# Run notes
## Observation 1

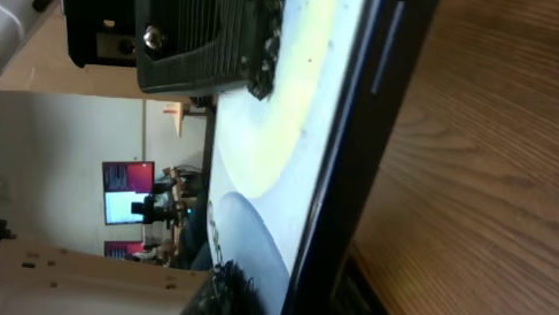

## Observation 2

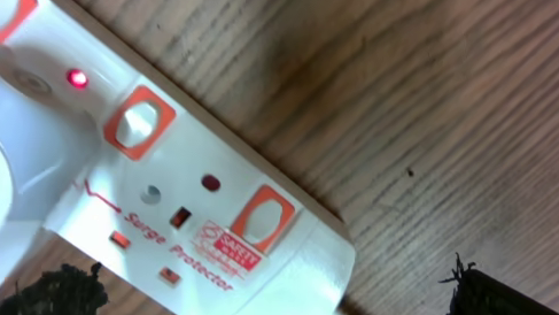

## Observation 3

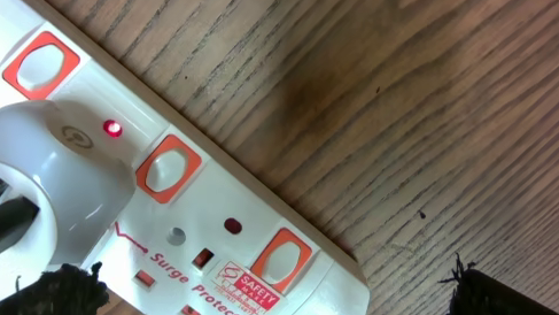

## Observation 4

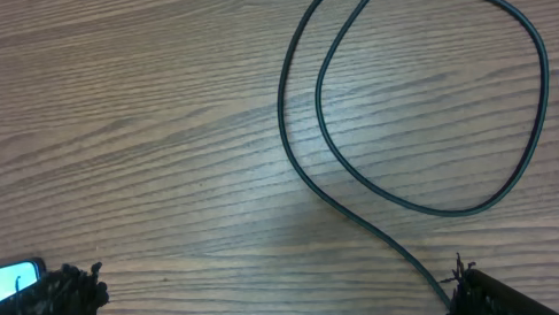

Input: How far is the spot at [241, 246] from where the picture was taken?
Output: The depth is 0.30 m.
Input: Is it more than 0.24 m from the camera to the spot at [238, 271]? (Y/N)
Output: Y.
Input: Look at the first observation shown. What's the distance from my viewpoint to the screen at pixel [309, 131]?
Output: Somewhere near 0.06 m.
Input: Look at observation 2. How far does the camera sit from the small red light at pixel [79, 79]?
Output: The small red light at pixel [79, 79] sits about 0.12 m away.
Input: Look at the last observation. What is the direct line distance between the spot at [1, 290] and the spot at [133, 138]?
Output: ~0.17 m
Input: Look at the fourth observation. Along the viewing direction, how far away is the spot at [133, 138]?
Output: Estimated at 0.31 m.
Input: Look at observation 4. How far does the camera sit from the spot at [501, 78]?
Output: Close to 0.28 m.
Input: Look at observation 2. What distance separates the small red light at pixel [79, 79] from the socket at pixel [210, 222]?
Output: My estimate is 0.06 m.
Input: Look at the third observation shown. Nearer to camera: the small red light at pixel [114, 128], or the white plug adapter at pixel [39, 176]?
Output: The white plug adapter is closer.
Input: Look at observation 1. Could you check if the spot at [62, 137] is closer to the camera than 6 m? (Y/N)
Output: Y.
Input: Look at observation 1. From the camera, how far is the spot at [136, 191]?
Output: The spot at [136, 191] sits about 2.97 m away.
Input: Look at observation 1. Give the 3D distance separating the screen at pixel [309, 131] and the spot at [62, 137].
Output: approx 4.13 m
